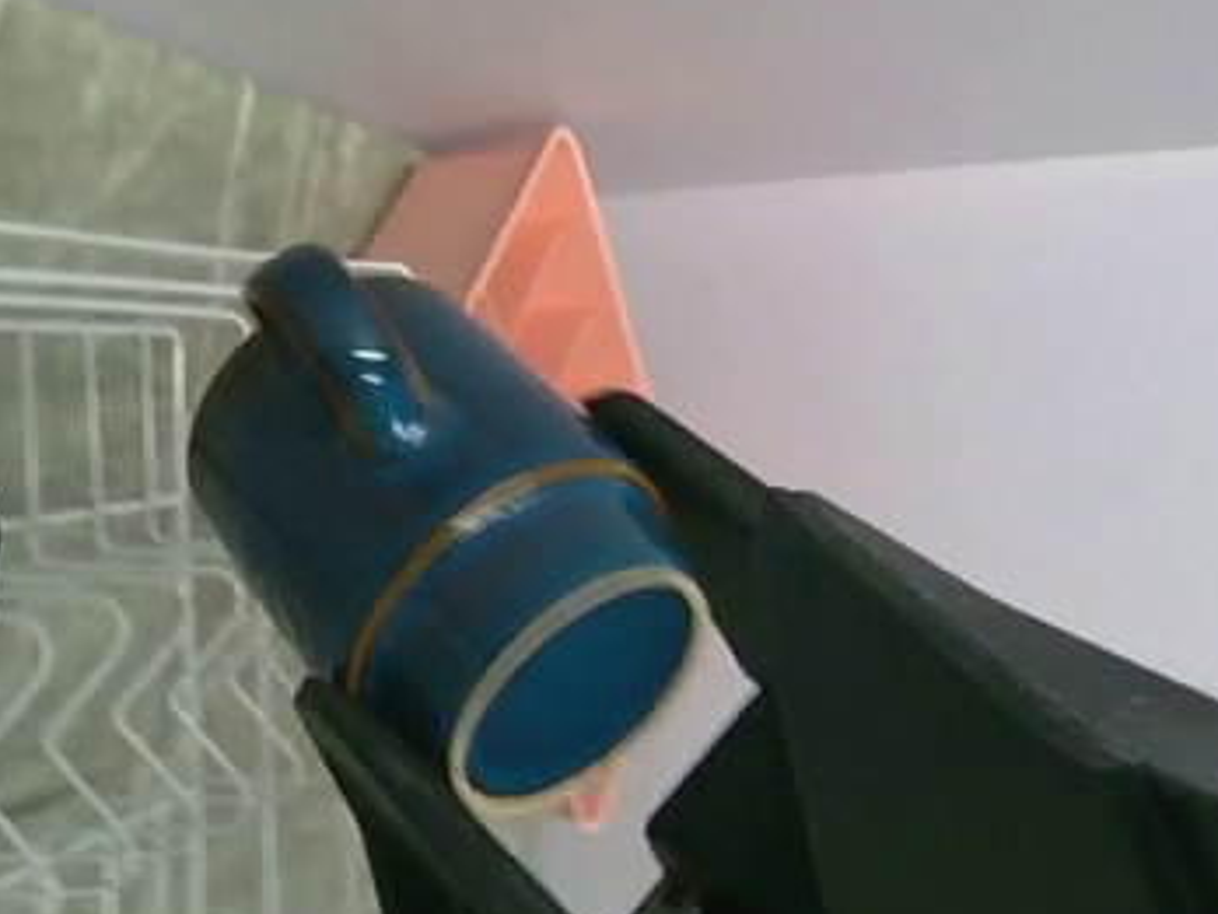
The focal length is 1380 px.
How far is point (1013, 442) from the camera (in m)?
0.786
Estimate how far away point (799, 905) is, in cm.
23.2
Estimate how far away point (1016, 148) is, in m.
0.757
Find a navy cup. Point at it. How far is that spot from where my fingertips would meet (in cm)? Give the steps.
Where the fingertips would meet: at (371, 518), depth ≈ 14.9 cm
Navy cup: at (467, 558), depth ≈ 20.4 cm
Forward = object depth − fingertip depth = 20.4 − 14.9 = 5.5 cm
Right of the fingertips ≈ 1.2 cm
Down from the fingertips ≈ 1.2 cm
Total distance = √(forward² + right² + down²) = √(5.5² + 1.2² + 1.2²) = 5.8 cm
